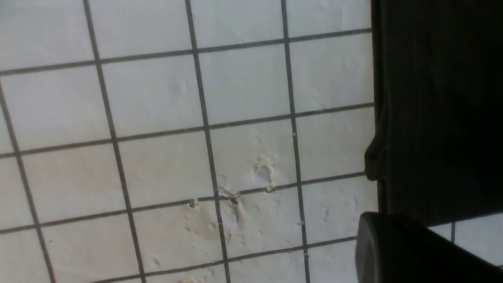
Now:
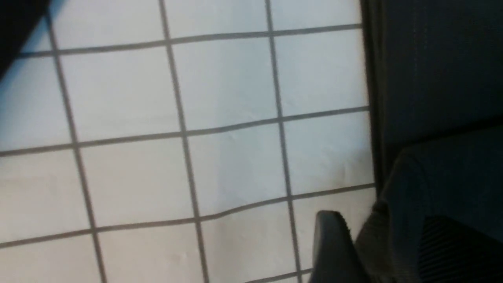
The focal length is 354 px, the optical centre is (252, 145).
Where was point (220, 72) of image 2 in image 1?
out of view
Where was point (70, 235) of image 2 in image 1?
[85, 66]
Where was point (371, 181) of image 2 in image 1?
[368, 26]
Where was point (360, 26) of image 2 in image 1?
out of view
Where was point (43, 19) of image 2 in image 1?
out of view
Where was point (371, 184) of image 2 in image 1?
[367, 30]
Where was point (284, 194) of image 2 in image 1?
[282, 35]
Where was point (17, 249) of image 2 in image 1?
[38, 77]
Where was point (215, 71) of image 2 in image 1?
out of view
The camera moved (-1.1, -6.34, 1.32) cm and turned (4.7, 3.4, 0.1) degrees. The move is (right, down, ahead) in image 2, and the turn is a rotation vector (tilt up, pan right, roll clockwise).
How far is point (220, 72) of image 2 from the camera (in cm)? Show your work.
In image 1: out of view, so can't triangulate
Depth by eye ≈ 15.1 cm
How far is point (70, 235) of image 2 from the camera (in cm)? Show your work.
In image 1: (85, 66)
Lens distortion: small
Without the rotation = (85, 66) rotated by (-4.7, -3.4, -0.1) degrees = (61, 94)
Parallax in y = 94 - 235 = -141 px
Pixels from centre = 94 - 145 = -51 px
Depth = (focal length × move down - pixels from centre × move ahead) / parallax = (354 × (-6.34) - (-51) × 1.32) / (-141) = (-2244.36 - (-67.32)) / (-141) = -2177.04 / (-141) = 15.4 cm
